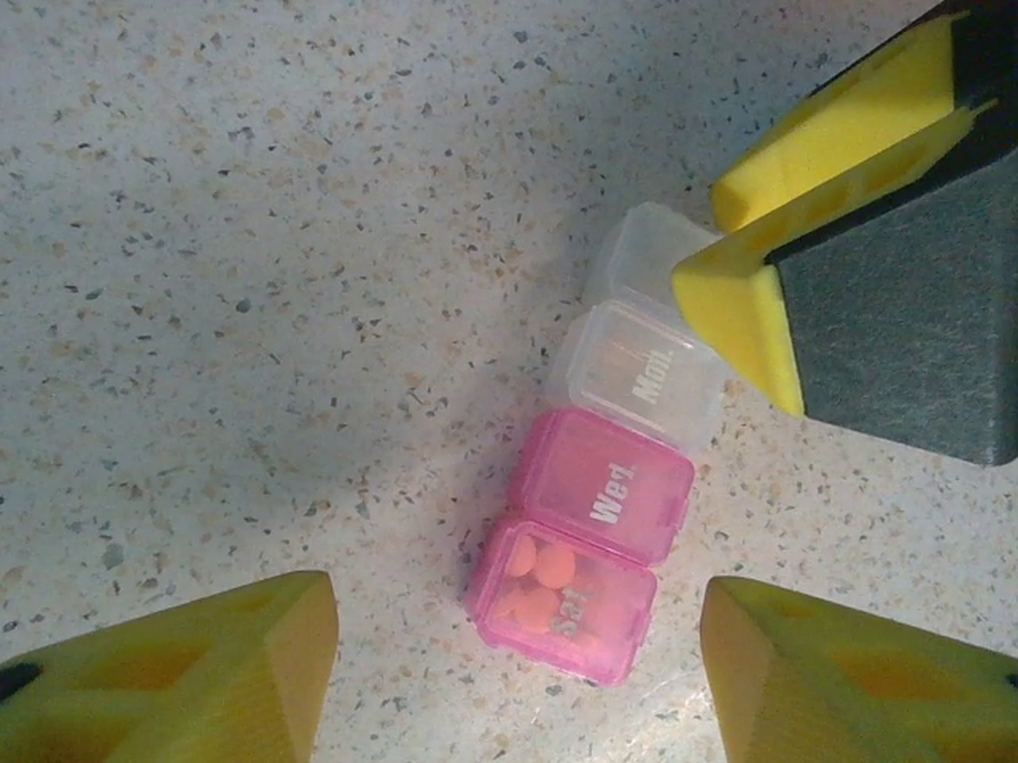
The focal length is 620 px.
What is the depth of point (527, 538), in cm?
14.0
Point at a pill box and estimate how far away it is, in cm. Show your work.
Location: (552, 596)
Endpoints: (537, 660), (584, 543)
Apparent size = sqrt((584 - 537)**2 + (660 - 543)**2) = 126 px
True size ~ 2.8 cm
Depth = focal length * true size / apparent size = 620 * 2.8 / 126 = 13.8 cm
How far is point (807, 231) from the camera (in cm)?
10.7
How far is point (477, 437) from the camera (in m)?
0.16
